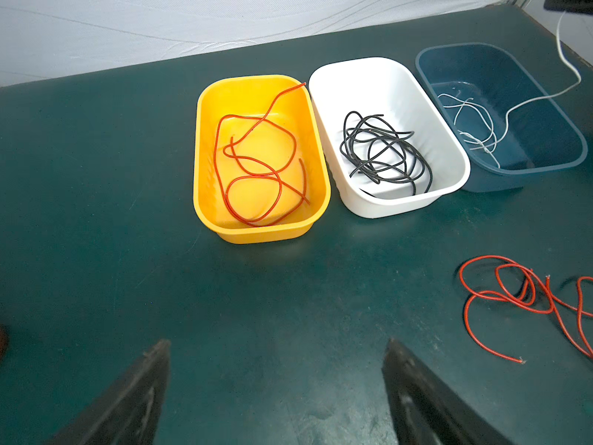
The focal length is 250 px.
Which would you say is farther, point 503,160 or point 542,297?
point 503,160

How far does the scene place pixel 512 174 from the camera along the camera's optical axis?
1.086 feet

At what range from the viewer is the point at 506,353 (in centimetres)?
30.8

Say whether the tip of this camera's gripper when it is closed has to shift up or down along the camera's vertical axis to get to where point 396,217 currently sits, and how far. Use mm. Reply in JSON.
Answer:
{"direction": "up", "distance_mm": 55}

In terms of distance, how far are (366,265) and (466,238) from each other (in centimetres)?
14.5

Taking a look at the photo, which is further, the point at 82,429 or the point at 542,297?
the point at 542,297

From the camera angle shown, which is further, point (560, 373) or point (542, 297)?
point (542, 297)

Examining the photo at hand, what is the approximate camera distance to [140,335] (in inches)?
10.97

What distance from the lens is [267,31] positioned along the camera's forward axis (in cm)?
51.7

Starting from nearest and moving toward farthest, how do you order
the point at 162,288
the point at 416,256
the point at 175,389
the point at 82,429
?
the point at 82,429
the point at 175,389
the point at 162,288
the point at 416,256

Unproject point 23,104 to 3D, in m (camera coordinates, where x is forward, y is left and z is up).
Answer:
(0.406, 0.503, 0.203)

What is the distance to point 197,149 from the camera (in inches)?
12.19

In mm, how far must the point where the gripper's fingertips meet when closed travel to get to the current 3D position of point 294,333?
213

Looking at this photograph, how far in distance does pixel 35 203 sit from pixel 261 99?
37.2 centimetres

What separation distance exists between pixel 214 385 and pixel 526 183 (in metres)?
0.468

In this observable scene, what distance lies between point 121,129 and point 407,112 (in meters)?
0.479

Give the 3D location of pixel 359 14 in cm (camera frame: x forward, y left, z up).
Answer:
(55.4, -13.7, 43.2)

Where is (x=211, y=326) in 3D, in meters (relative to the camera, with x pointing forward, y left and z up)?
(0.290, 0.102, -0.115)

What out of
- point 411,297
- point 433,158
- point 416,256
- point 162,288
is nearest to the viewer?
point 162,288

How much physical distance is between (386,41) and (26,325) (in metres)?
0.752

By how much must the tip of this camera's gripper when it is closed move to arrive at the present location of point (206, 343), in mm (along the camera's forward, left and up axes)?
(187, 95, -82)

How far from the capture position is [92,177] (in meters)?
0.357

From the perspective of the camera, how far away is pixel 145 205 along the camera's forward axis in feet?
1.131

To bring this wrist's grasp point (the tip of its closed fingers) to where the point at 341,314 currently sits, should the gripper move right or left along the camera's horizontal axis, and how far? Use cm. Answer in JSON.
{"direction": "right", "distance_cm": 6.2}

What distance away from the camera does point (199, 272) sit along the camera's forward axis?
314mm

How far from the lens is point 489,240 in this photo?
36.3 centimetres

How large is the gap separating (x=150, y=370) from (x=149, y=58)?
1.973 ft
